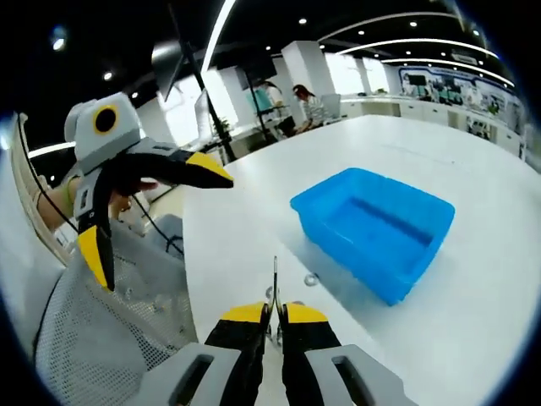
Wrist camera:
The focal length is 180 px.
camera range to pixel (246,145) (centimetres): 276.1
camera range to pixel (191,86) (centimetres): 309.2
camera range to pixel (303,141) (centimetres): 65.8
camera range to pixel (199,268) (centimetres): 25.0
